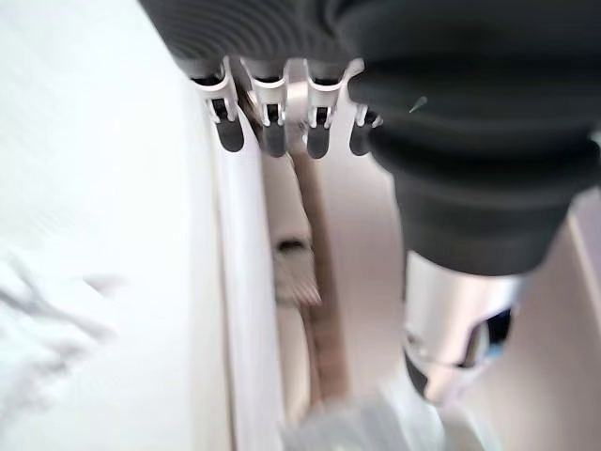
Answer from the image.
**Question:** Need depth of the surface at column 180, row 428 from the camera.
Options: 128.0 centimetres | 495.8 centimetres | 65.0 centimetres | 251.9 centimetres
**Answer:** 65.0 centimetres

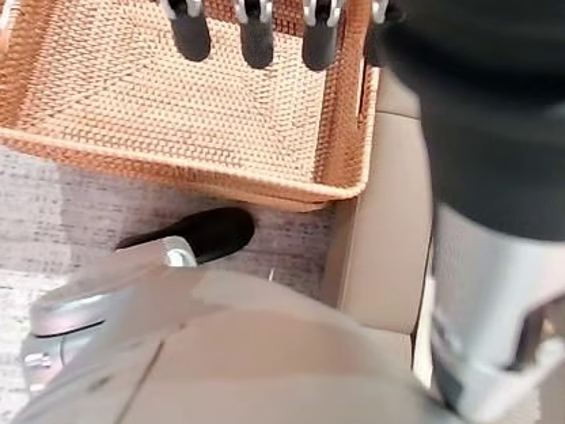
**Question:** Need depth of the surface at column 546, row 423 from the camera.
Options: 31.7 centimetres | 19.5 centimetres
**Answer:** 31.7 centimetres

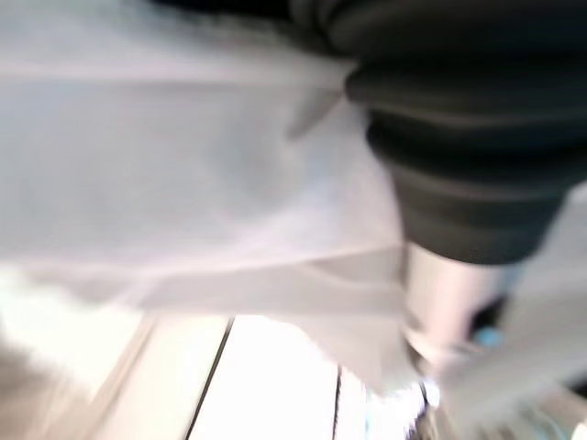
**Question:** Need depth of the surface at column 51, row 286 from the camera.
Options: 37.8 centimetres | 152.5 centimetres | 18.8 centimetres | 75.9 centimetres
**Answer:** 18.8 centimetres

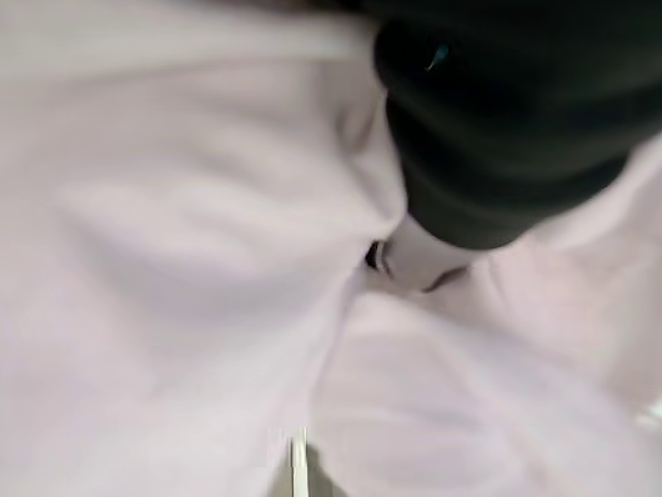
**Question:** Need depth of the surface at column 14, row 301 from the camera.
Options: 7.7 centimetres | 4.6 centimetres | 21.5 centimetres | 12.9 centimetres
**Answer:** 7.7 centimetres

